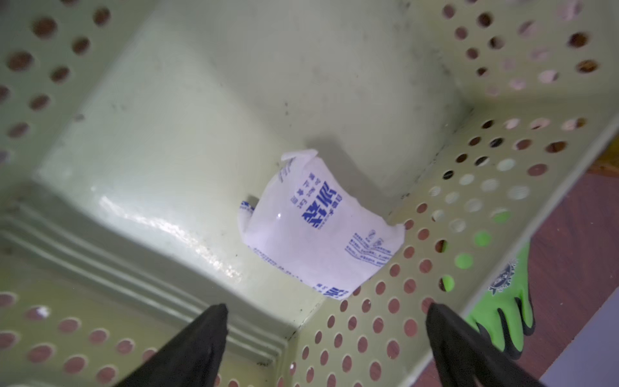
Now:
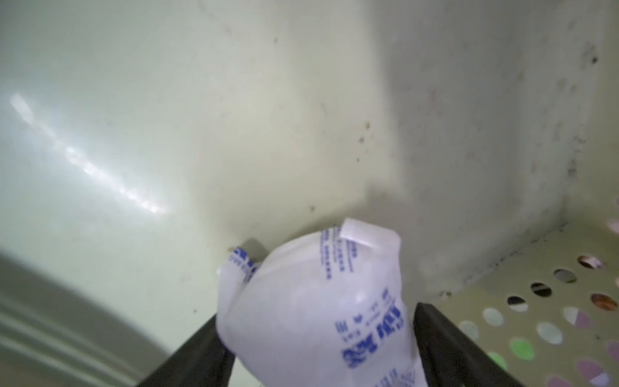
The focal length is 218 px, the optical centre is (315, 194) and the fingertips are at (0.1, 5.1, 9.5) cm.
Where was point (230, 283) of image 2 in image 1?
[242, 218]
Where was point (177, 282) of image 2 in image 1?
[220, 237]
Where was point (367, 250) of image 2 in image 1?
[294, 159]
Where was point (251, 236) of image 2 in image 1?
[248, 193]
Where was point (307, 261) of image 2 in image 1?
[274, 183]
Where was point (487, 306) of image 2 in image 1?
[431, 187]
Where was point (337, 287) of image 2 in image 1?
[286, 183]
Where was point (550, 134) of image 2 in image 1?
[410, 56]
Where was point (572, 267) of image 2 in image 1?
[478, 133]
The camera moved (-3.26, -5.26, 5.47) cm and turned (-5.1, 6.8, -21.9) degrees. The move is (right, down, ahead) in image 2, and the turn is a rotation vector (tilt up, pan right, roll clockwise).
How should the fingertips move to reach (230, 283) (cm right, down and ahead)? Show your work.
In image 1: (242, 218)
Lens distortion: small
With the camera's turn undone = (242, 218) rotated by (5.1, -6.8, 21.9) degrees = (212, 164)
Parallax in y = 164 - 283 = -119 px
Pixels from centre = 164 - 194 = -30 px
Depth = (focal length * move down - pixels from centre * move ahead) / parallax = (218 * (-5.26) - (-30) * 5.47) / (-119) = (-1146.68 - (-164.1)) / (-119) = -982.58 / (-119) = 8.3 cm
Right of the camera: about -3.3 cm
Down from the camera: about 3.2 cm
Offset = (right, down, depth) - fingertips = (-3.3, 3.2, 8.3) - (0.1, 5.1, 9.5) = (-3.4, -1.9, -1.2) cm
Between the fingers? no
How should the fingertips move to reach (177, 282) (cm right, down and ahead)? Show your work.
In image 1: (220, 237)
Lens distortion: small
With the camera's turn undone = (220, 237) rotated by (5.1, -6.8, 21.9) degrees = (182, 174)
Parallax in y = 174 - 282 = -108 px
Pixels from centre = 174 - 194 = -20 px
Depth = (focal length * move down - pixels from centre * move ahead) / parallax = (218 * (-5.26) - (-20) * 5.47) / (-108) = (-1146.68 - (-109.4)) / (-108) = -1037.28 / (-108) = 9.6 cm
Right of the camera: about -6.2 cm
Down from the camera: about 3.7 cm
Offset = (right, down, depth) - fingertips = (-6.2, 3.7, 9.6) - (0.1, 5.1, 9.5) = (-6.3, -1.4, 0.1) cm
Between the fingers? no
